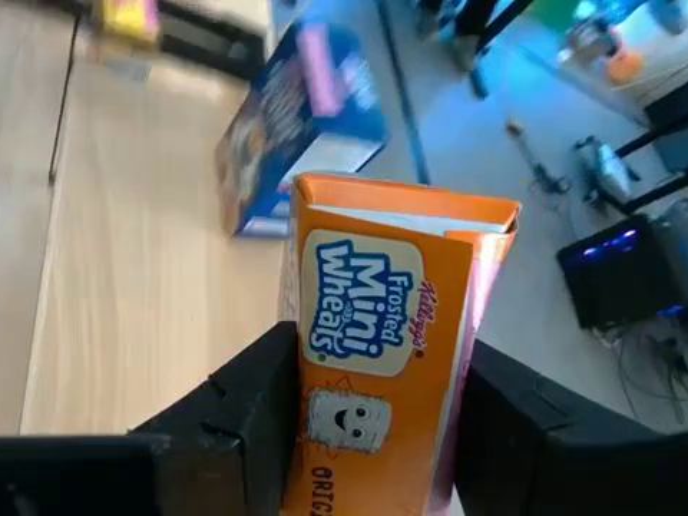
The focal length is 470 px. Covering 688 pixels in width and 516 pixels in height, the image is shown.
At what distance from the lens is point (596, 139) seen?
350.0cm

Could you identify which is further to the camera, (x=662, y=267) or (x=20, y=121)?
(x=662, y=267)

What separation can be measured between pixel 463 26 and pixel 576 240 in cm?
156.3

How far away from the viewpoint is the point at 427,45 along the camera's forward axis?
2891mm

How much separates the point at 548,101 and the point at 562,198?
103.4 centimetres

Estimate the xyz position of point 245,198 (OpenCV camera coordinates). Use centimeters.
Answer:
(-6.0, -3.6, 28.0)

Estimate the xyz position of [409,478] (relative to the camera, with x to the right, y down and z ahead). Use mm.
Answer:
(11, 39, 81)

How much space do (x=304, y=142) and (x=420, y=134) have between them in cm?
230.3

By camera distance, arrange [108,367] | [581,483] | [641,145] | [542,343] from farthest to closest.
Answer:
[641,145]
[542,343]
[108,367]
[581,483]

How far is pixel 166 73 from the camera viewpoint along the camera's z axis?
1.083 feet

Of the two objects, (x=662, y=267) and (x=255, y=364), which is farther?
(x=662, y=267)

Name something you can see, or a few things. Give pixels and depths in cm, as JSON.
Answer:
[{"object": "orange box", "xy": [386, 330], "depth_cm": 7.7}]

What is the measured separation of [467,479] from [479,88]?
3.27 meters

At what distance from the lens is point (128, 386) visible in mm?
234

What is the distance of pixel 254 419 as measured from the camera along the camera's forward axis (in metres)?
0.07

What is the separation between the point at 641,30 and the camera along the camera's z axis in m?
4.36

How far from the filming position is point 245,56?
22.87 inches

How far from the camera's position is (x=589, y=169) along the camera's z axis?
350.1 centimetres
